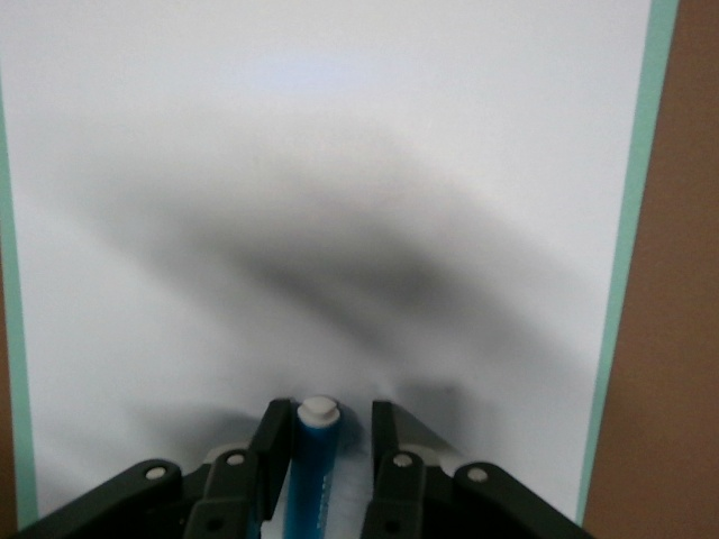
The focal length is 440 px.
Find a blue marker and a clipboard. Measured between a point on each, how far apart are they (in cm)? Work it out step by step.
Blue marker: pixel (311, 472), depth: about 15.2 cm
Clipboard: pixel (336, 162), depth: about 14.8 cm
Difference across the image: about 10.8 cm
Depth difference = 15.2 - 14.8 = 0.4 cm
Total distance = sqrt(difference across the image^2 + depth difference^2) = sqrt(10.8^2 + 0.4^2) = 10.8 cm
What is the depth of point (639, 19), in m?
0.138
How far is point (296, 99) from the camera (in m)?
0.145
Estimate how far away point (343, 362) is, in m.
0.159
